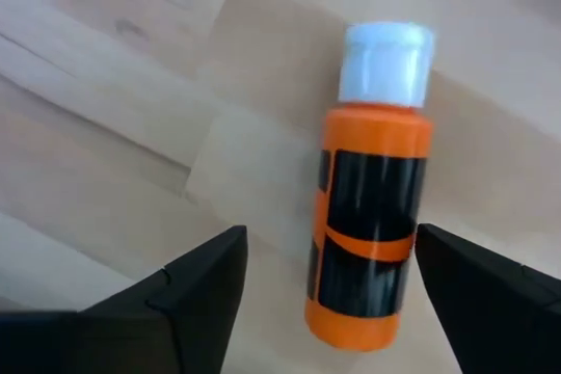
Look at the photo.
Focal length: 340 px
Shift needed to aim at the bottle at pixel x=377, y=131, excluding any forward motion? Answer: right 0.009 meters; up 0.036 meters
